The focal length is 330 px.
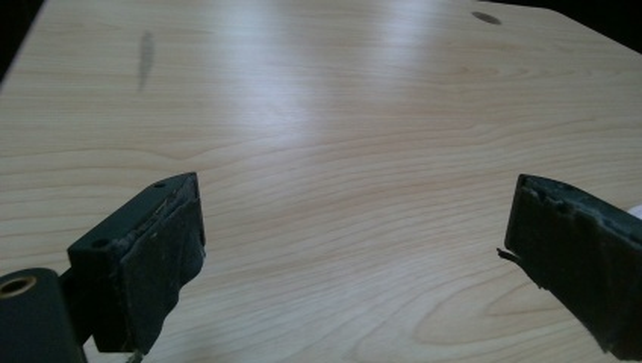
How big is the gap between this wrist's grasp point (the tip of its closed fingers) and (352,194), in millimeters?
68

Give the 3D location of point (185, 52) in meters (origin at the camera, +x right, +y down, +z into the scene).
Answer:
(-0.105, -0.100, 0.252)

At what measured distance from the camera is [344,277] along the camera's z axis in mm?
144

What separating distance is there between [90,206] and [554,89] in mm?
428

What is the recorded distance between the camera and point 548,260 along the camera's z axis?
0.077 metres

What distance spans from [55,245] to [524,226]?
0.163 metres

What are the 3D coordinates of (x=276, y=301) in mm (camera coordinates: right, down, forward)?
(-18, 48, 131)

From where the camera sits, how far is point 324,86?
258 millimetres

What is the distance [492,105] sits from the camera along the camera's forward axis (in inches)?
11.69

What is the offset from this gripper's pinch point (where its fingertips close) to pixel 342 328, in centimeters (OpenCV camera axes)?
(-0.1, 5.0, 1.5)

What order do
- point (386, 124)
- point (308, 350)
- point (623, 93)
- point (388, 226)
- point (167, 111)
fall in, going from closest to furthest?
point (308, 350), point (388, 226), point (167, 111), point (386, 124), point (623, 93)

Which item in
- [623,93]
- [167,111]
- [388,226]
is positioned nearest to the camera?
[388,226]

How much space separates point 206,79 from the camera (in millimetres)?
232

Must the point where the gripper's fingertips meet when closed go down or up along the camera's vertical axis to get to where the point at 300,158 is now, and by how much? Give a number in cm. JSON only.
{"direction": "up", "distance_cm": 2.1}

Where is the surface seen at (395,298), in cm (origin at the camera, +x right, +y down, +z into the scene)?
(3.2, 5.1, 14.2)

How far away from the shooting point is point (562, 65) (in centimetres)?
41.9

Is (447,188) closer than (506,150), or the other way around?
(447,188)

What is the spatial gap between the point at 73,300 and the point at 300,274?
9.2 cm

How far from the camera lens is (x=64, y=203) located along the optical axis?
0.466 feet

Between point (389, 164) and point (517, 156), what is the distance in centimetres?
11.0

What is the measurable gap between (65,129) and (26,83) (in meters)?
0.050

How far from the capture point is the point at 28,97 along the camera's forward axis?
0.183 meters

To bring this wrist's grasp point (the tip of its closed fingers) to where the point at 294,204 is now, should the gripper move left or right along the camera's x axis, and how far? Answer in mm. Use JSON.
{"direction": "left", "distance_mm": 23}

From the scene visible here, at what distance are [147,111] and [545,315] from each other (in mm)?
237

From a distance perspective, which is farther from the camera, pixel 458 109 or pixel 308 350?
pixel 458 109

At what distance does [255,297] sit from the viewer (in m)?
0.130

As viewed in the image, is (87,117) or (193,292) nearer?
(193,292)
